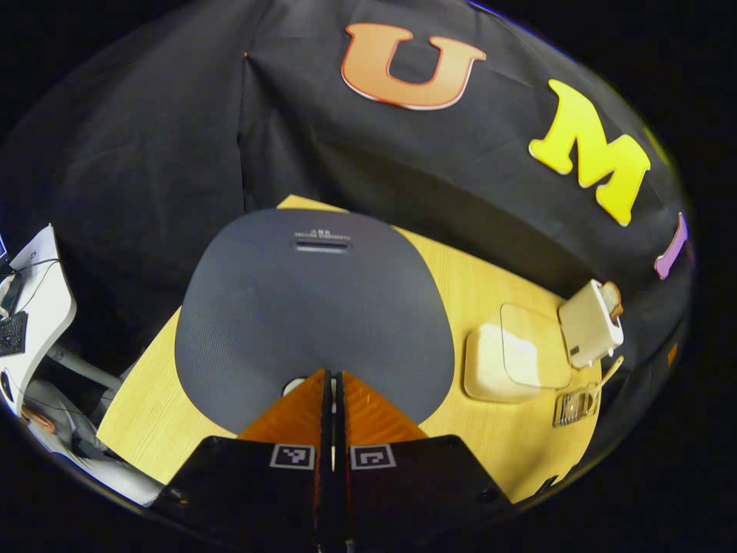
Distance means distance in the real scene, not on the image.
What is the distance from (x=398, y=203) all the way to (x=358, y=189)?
0.332ft

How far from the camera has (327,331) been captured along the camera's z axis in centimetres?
16.6

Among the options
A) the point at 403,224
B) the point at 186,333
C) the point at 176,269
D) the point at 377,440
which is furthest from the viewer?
the point at 176,269

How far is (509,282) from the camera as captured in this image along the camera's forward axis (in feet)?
1.87

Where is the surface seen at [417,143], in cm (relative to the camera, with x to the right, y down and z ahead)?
(10.9, -30.6, 42.1)

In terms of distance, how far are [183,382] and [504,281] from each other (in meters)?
0.66

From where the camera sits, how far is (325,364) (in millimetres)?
150

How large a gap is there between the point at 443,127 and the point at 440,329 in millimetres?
443

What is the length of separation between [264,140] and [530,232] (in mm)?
715

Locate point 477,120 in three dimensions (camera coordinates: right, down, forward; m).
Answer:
(0.231, -0.346, 0.350)

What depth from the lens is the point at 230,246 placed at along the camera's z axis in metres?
0.20

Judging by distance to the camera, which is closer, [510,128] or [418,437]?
[418,437]

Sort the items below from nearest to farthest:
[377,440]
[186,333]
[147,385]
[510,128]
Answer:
[377,440], [186,333], [147,385], [510,128]

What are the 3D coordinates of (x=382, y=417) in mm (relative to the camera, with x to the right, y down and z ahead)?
(9, 71, 91)

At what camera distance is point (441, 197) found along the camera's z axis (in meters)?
0.49

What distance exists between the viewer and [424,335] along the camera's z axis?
18.2 centimetres

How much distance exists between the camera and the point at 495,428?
0.918 feet

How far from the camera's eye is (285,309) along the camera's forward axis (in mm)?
169

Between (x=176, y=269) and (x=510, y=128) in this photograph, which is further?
(x=176, y=269)

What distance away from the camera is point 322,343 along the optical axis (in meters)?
0.16

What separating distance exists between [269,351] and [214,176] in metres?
0.67

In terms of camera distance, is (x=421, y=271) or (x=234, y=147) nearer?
(x=421, y=271)

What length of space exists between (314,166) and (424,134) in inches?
10.82
